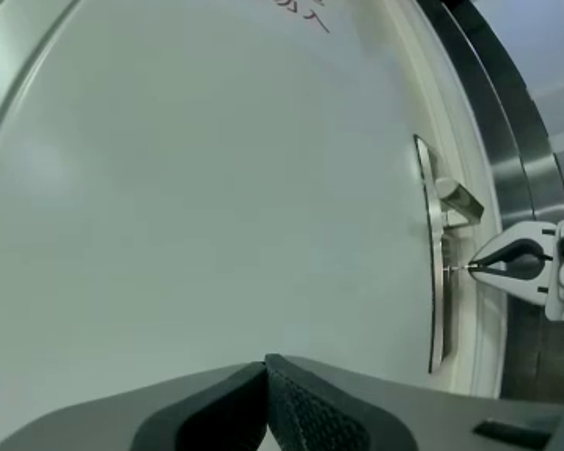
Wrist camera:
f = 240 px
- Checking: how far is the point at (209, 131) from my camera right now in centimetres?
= 15.6
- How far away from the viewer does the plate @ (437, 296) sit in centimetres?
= 27.1
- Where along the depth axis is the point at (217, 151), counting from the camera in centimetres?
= 15.6
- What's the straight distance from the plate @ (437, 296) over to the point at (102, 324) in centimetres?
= 34.6
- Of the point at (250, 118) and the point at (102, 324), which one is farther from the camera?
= point at (250, 118)
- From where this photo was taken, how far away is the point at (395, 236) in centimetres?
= 24.6
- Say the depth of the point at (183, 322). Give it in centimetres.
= 12.2
